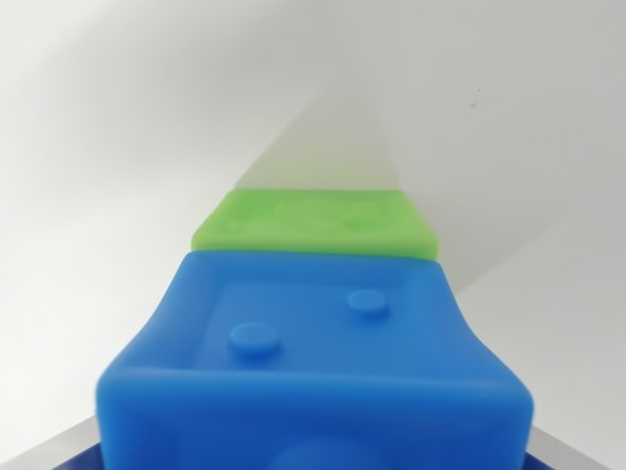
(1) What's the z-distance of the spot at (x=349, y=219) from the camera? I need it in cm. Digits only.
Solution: 13.1
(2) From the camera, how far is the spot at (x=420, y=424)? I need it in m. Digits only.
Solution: 0.068
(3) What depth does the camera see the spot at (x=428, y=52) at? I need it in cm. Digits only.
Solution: 15.2
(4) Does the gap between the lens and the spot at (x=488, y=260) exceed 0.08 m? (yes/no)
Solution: yes
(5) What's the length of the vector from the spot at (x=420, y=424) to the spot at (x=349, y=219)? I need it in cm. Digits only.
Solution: 6.9
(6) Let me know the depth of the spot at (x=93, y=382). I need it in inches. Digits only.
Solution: 7.2
